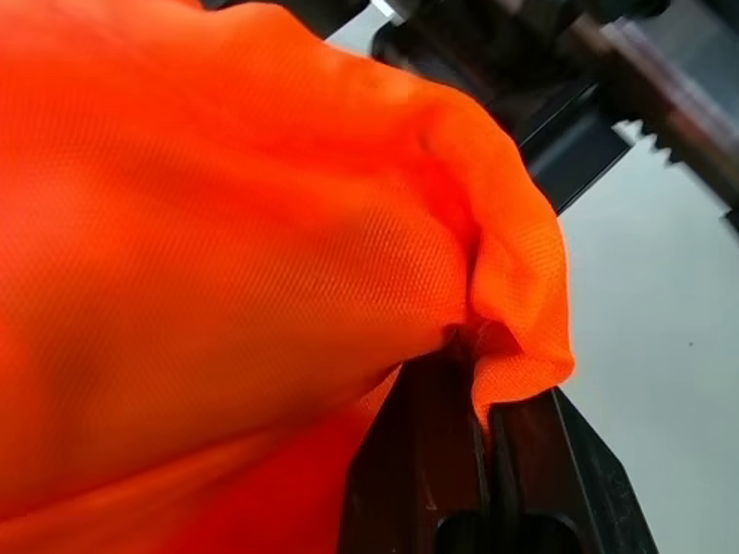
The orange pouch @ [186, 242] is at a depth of 0.063 m.
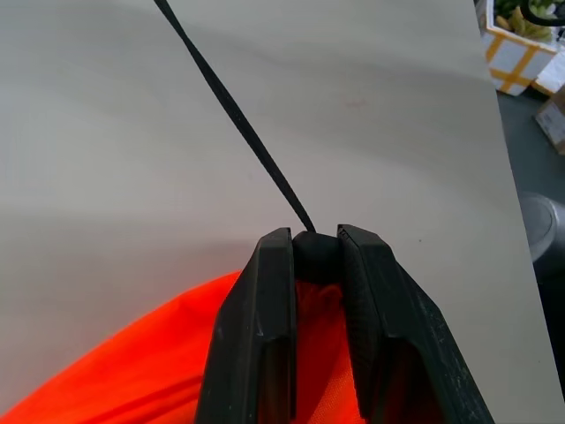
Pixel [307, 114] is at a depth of 0.199 m.
